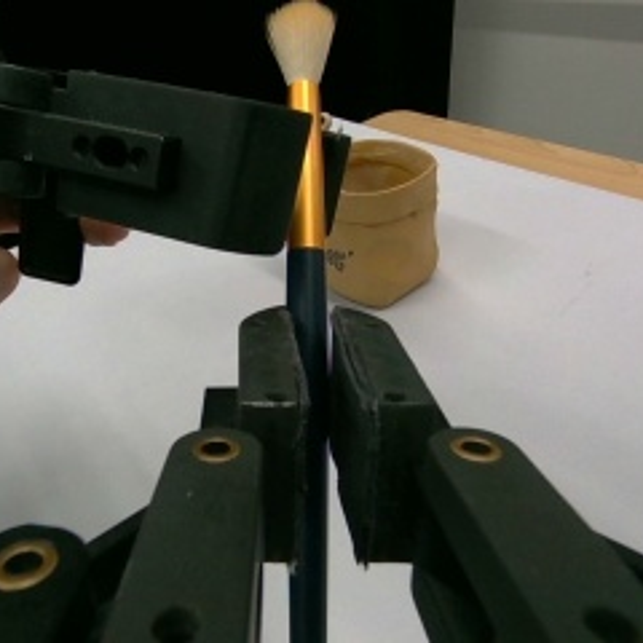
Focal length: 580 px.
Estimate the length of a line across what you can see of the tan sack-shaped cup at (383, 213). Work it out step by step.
Real span ≈ 10.3 cm
Endpoints: (383, 140), (383, 306)
Apparent span = 306 − 140 = 166 px
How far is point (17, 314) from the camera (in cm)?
41.0
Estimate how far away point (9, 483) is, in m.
0.285
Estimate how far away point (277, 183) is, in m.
0.095
